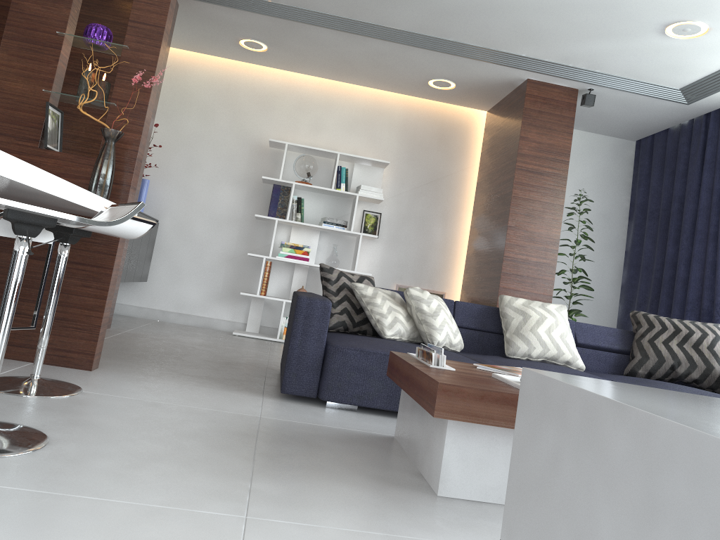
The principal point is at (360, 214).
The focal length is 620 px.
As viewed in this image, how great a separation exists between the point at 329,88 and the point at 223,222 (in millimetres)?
1685

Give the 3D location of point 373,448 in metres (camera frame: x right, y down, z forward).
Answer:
(0.05, 0.87, 2.29)

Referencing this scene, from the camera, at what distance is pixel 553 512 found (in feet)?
1.89

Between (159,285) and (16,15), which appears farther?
(159,285)

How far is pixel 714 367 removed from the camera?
3730 mm

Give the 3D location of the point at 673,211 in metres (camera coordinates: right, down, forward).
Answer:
(2.80, -0.03, 5.54)

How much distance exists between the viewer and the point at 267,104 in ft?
20.0

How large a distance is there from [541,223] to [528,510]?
15.3ft

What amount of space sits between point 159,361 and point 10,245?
103cm

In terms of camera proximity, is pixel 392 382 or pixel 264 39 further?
pixel 264 39

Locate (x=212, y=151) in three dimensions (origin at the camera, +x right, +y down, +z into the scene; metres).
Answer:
(-1.42, -0.61, 5.98)

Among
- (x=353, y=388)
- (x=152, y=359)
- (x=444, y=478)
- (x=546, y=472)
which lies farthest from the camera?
(x=152, y=359)

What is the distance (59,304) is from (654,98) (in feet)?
15.5

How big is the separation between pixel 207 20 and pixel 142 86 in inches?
91.6

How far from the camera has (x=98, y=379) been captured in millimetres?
2714

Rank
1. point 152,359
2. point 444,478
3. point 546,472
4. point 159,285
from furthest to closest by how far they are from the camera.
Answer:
point 159,285 > point 152,359 > point 444,478 > point 546,472

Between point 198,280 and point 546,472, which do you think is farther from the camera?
point 198,280

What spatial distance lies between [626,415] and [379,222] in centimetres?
561

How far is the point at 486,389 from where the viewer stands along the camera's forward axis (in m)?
1.81

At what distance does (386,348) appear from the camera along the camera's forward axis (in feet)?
9.96

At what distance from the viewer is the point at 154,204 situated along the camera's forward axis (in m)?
5.86

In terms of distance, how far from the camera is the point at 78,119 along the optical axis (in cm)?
418

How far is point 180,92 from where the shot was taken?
6.00 m
